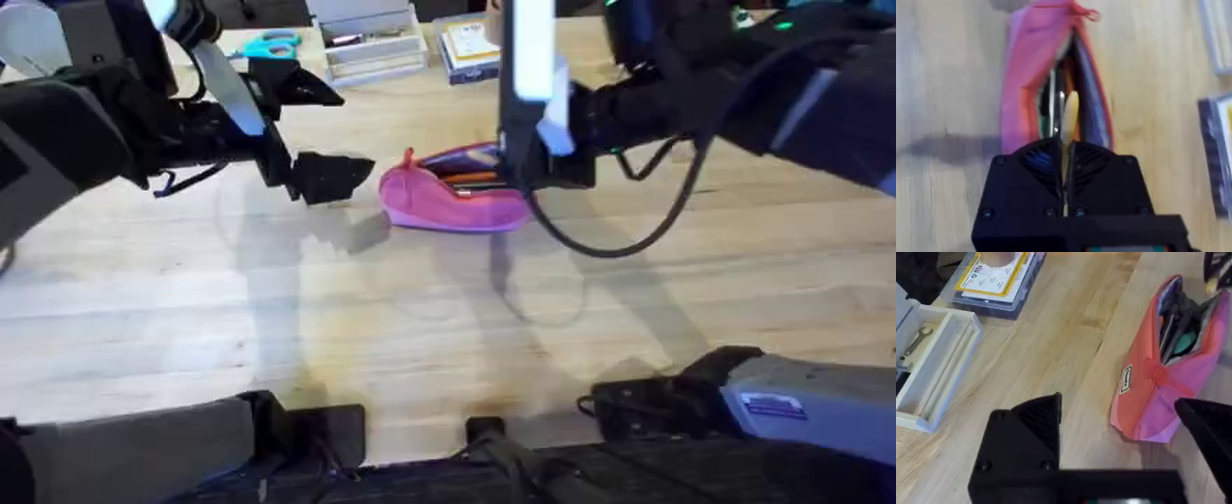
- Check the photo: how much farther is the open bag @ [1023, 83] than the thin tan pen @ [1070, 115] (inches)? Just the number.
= 2.0
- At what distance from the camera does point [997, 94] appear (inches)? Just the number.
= 11.9
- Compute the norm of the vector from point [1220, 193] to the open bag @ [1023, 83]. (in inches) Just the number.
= 13.7
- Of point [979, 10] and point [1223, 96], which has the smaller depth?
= point [979, 10]
